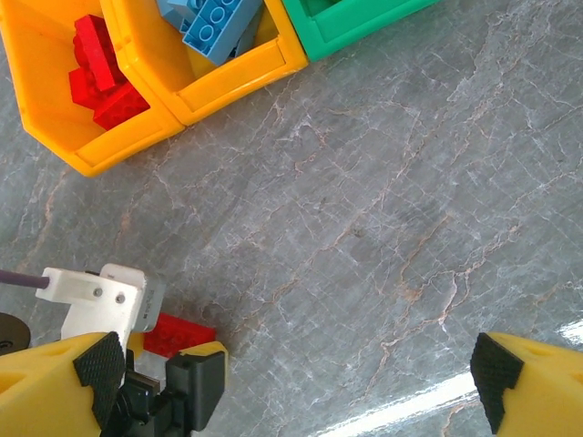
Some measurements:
| axial distance tip to the red lego at pixel (175, 334) | 17.2 cm |
| distance, fingertips to the small blue brick at pixel (170, 15) | 31.4 cm |
| the red lego at pixel (175, 334) horizontal side vs hand | left |
